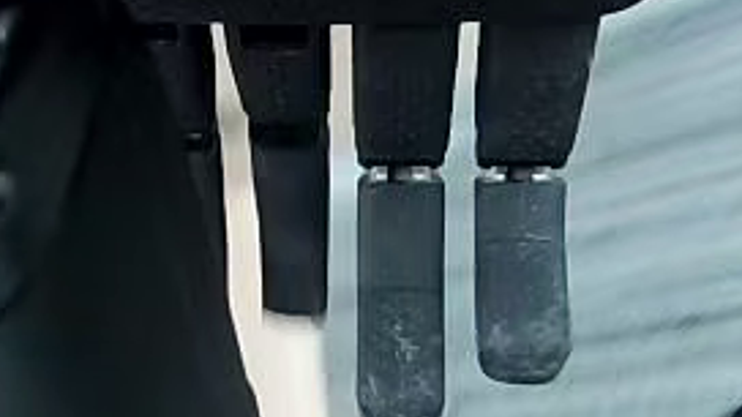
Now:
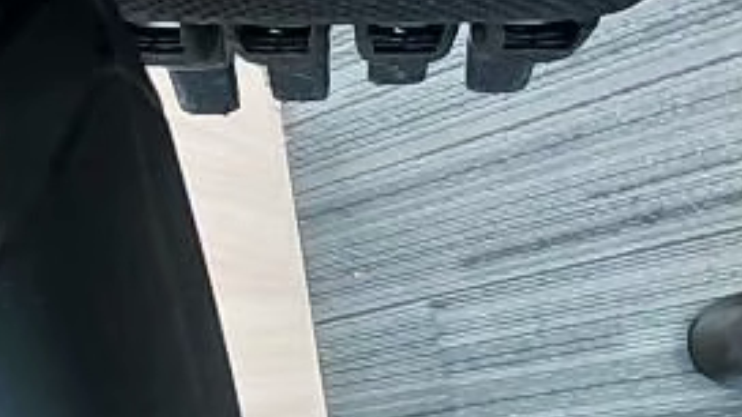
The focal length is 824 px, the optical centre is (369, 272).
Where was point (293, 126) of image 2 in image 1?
hidden
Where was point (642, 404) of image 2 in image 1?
out of view
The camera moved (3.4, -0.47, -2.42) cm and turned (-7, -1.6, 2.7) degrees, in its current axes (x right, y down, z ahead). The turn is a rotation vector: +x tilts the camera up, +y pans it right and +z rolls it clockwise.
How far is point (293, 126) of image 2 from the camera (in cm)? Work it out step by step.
In image 1: hidden, so can't triangulate
Estimated depth ≈ 76.1 cm
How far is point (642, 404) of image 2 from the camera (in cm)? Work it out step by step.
In image 1: out of view, so can't triangulate
Estimated depth ≈ 59.9 cm
